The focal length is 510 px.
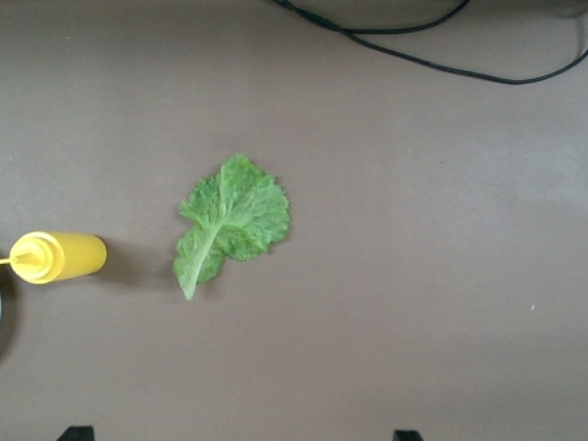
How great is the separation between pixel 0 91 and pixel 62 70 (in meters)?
0.077

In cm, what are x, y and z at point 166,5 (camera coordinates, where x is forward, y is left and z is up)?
(61.5, 15.2, 25.4)

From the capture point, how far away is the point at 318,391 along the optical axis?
23.64 inches

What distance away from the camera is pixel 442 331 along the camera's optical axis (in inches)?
24.13

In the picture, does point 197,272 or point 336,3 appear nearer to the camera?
point 197,272

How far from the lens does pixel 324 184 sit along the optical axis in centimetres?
61.5

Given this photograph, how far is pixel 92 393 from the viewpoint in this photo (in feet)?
1.922

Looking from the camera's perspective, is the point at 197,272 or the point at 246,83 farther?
the point at 246,83

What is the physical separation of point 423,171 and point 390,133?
6.1 centimetres

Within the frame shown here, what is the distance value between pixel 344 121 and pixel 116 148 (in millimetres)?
274

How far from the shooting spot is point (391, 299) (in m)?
0.612

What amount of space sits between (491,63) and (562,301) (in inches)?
11.92

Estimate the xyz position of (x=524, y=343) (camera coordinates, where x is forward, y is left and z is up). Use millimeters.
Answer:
(617, -282, -151)

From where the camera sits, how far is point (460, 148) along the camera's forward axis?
626 millimetres

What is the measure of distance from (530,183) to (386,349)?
0.269 m

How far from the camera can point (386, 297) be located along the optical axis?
2.007ft

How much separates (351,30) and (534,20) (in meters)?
0.226

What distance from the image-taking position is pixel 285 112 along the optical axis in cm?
61.7

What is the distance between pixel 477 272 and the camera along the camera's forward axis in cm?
61.9

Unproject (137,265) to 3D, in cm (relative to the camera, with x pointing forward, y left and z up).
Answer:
(59.8, 18.7, -5.4)
